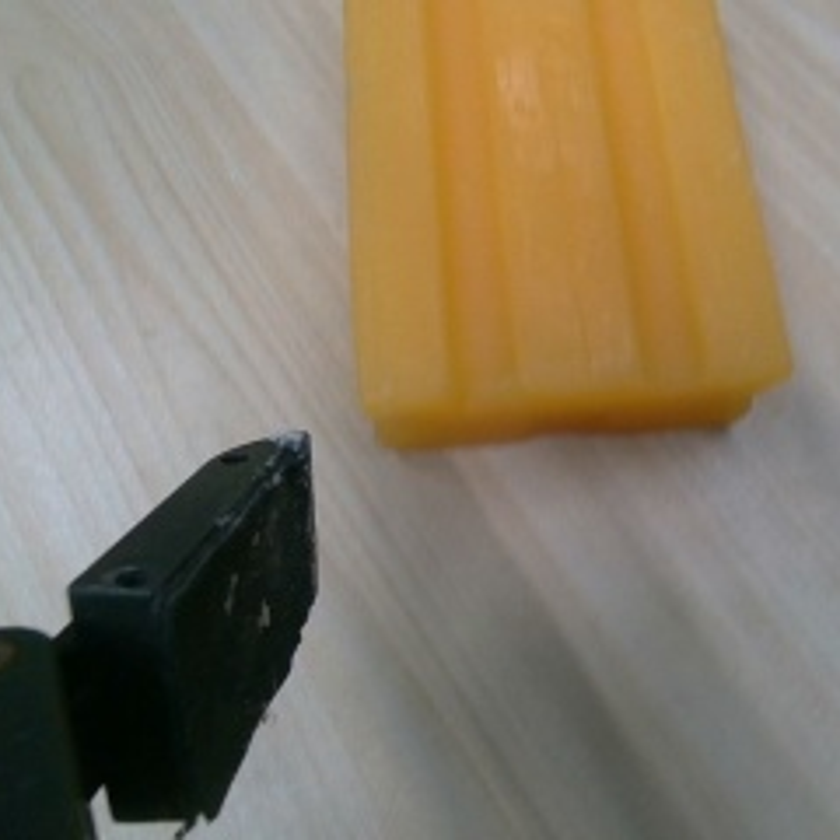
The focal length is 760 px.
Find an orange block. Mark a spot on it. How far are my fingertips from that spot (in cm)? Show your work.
Where the fingertips would meet: pixel (583, 463), depth ≈ 11.2 cm
Orange block: pixel (568, 306), depth ≈ 12.5 cm
Forward = object depth - fingertip depth = 12.5 - 11.2 = 1.3 cm
Right of the fingertips ≈ -0.1 cm
Down from the fingertips ≈ -2.5 cm
Total distance = sqrt(forward^2 + right^2 + down^2) = sqrt(1.3^2 + (-0.1)^2 + (-2.5)^2) = 2.8 cm
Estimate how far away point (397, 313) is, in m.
0.122
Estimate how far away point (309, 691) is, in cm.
13.5
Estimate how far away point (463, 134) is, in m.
0.135
